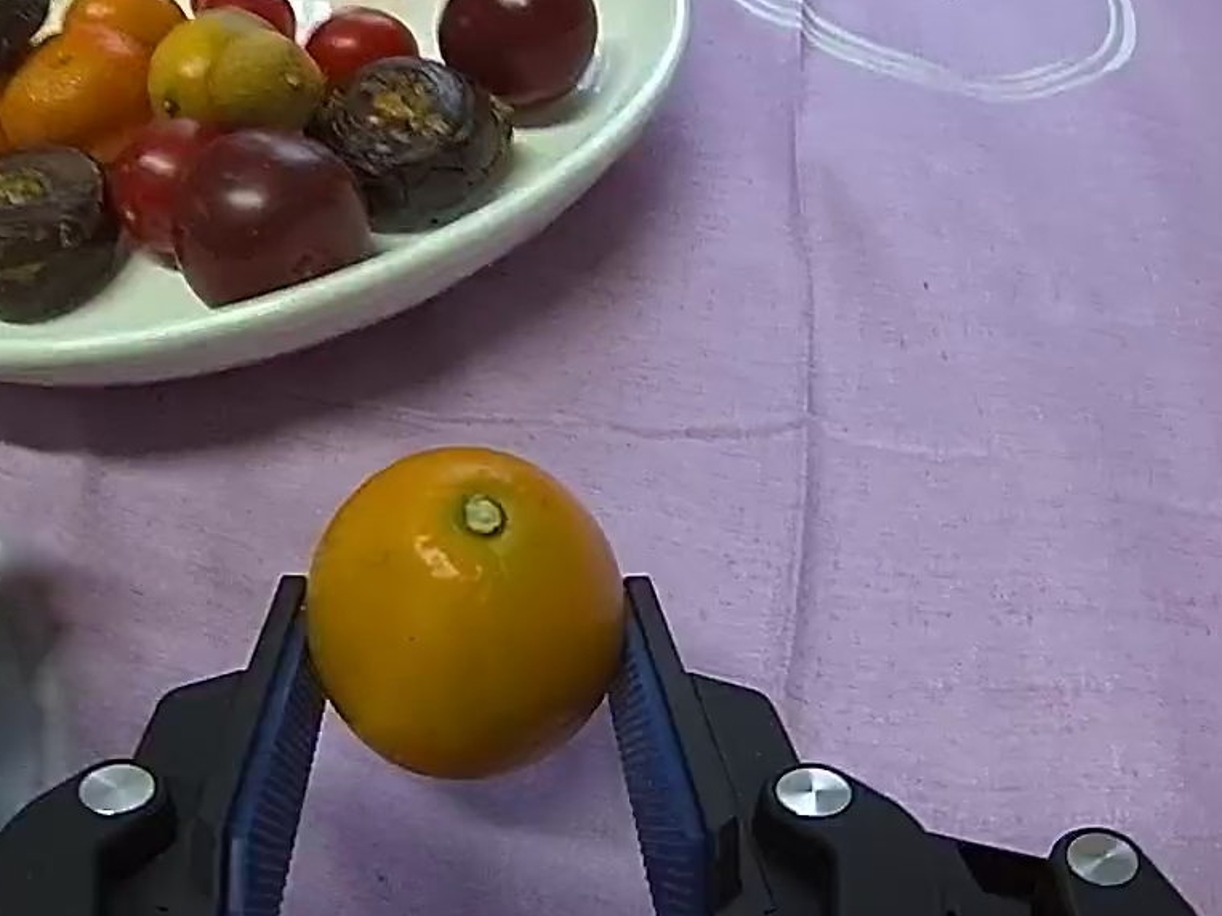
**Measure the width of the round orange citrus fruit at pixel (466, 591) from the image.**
3.4 cm

